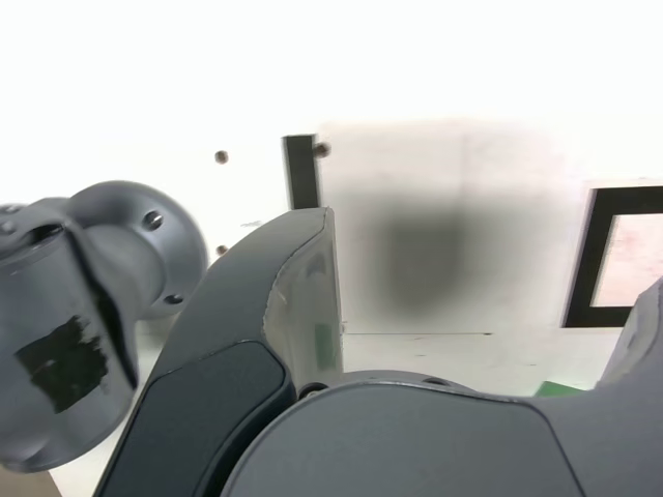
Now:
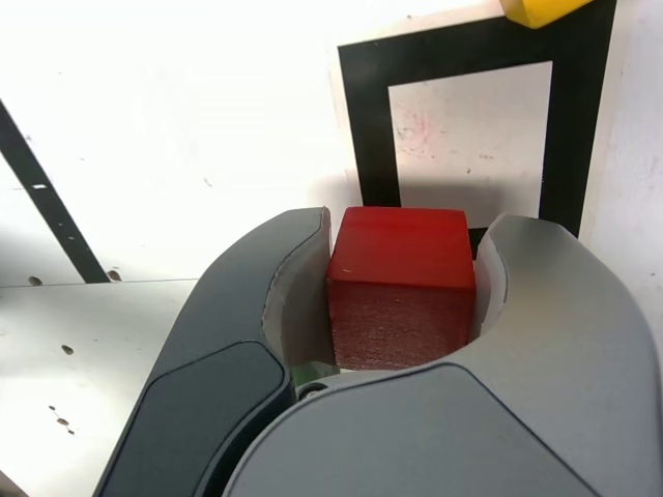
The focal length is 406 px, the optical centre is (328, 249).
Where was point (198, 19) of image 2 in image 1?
[507, 159]
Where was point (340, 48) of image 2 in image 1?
[593, 189]
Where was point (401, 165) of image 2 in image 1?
[605, 261]
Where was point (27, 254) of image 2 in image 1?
hidden
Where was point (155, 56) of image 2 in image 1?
[464, 176]
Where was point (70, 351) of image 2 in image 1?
hidden
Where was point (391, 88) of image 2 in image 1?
[615, 216]
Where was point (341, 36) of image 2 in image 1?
[598, 182]
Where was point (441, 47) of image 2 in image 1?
[658, 196]
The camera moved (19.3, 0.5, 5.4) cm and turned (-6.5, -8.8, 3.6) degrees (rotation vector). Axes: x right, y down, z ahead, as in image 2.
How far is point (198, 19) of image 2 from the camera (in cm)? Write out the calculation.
Match in image 1: (507, 159)
Lens distortion: small
Without the rotation = (507, 159) rotated by (6.5, 8.8, -3.6) degrees = (587, 84)
Shift in x = 587 − 198 = 389 px
Pixels from centre = 587 − 328 = 259 px
Depth = (focal length × move right − pixels from centre × move ahead) / shift = (406 × 19.3 − 259 × 5.4) / 389 = (7835.8 − 1398.6) / 389 = 6437.2 / 389 = 16.5 cm
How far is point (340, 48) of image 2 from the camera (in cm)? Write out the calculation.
Match in image 1: (593, 189)
Lens distortion: small
Without the rotation = (593, 189) rotated by (6.5, 8.8, -3.6) degrees = (696, 108)
Shift in x = 696 − 340 = 356 px
Pixels from centre = 696 − 328 = 368 px
Depth = (focal length × move right − pixels from centre × move ahead) / shift = (406 × 19.3 − 368 × 5.4) / 356 = (7835.8 − 1987.2) / 356 = 5848.6 / 356 = 16.4 cm
